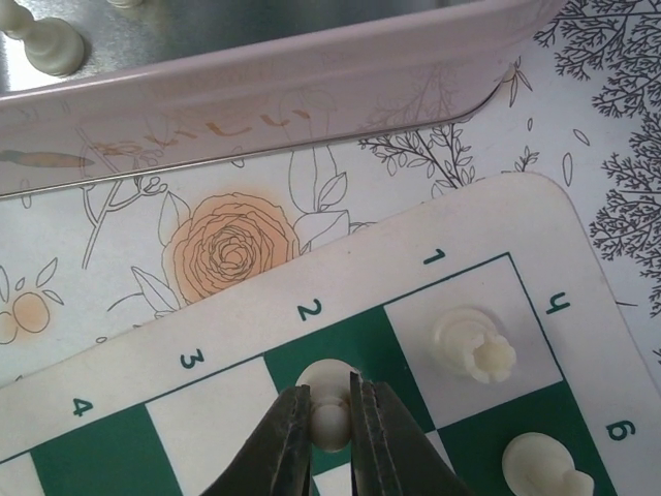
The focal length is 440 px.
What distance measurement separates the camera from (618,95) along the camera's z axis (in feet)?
0.400

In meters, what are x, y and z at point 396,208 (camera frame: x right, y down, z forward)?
(0.019, -0.011, 0.126)

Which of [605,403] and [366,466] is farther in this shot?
[605,403]

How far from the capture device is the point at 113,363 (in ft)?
0.424

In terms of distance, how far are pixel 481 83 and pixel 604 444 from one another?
0.329 feet

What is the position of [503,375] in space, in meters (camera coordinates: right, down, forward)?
(0.037, 0.027, 0.094)

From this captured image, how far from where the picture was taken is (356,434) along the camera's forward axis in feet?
0.251

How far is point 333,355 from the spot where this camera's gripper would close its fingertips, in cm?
3.0

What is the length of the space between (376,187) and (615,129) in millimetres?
67

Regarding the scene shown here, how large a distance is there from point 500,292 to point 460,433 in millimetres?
40

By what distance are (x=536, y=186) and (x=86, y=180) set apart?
131 mm

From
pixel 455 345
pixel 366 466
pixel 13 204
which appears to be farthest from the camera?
pixel 13 204

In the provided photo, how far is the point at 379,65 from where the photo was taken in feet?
0.273

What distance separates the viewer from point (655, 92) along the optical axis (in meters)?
0.121

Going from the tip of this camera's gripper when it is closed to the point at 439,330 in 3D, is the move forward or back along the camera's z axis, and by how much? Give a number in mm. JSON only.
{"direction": "forward", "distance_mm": 26}

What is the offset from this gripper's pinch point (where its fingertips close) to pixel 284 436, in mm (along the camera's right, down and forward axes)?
(-9, -5, -26)

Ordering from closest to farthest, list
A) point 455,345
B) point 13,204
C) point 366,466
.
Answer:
1. point 366,466
2. point 455,345
3. point 13,204

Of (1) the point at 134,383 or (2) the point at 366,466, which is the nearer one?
(2) the point at 366,466

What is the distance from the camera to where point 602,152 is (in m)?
0.122

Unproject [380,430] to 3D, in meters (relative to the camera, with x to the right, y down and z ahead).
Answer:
(0.008, 0.029, 0.070)

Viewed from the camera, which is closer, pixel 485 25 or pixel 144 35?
pixel 485 25

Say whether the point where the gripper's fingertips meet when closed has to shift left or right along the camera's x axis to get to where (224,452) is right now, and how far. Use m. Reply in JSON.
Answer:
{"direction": "left", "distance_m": 0.032}

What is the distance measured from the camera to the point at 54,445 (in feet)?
0.421

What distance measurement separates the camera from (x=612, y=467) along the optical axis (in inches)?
4.61

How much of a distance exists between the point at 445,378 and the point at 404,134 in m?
0.069

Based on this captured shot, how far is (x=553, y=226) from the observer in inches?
4.78

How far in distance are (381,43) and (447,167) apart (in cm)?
5.7
